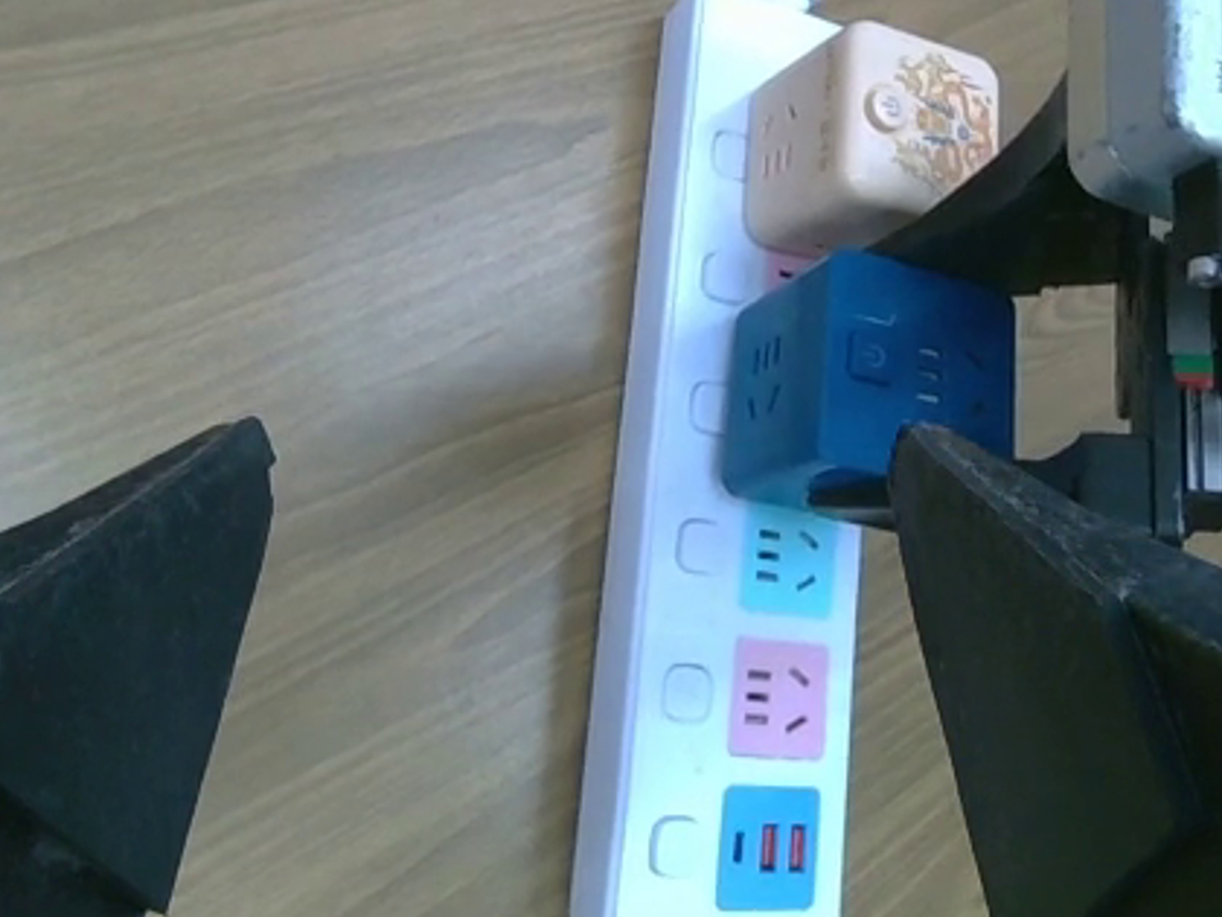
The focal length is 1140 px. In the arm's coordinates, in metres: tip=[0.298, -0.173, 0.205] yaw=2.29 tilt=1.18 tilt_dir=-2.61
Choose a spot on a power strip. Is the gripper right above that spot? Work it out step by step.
Power strip: at (717, 755)
Spot straight below the gripper: (321, 536)
Gap right in the image: about 0.113 m
Gap up in the image: about -0.063 m
Image right, in the arm's axes = (cos(yaw), sin(yaw)) = (cos(2.29), sin(2.29)) = (-0.659, 0.752)
Image up, in the arm's axes = (-sin(yaw), cos(yaw)) = (-0.752, -0.659)
Move = gap right * image right + gap up * image up = 0.113 * (-0.659, 0.752) + (-0.063) * (-0.752, -0.659) = (-0.027, 0.126) m
New position = tip + move = (0.298, -0.173) + (-0.027, 0.126) = (0.271, -0.047) m
Distance to move = sqrt((-0.027)^2 + 0.126^2) = 0.129 m
Lined up (within 0.02 m)? 0.129 >= 0.02, so no
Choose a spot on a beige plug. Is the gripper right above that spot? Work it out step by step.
Beige plug: at (865, 129)
Spot straight below the gripper: (321, 536)
Gap right in the image: about 0.128 m
Gap up in the image: about 0.108 m
Image right, in the arm's axes = (cos(yaw), sin(yaw)) = (cos(2.29), sin(2.29)) = (-0.659, 0.752)
Image up, in the arm's axes = (-sin(yaw), cos(yaw)) = (-0.752, -0.659)
Move = gap right * image right + gap up * image up = 0.128 * (-0.659, 0.752) + 0.108 * (-0.752, -0.659) = (-0.166, 0.025) m
New position = tip + move = (0.298, -0.173) + (-0.166, 0.025) = (0.132, -0.148) m
Distance to move = sqrt((-0.166)^2 + 0.025^2) = 0.168 m
Lined up (within 0.02 m)? 0.168 >= 0.02, so no
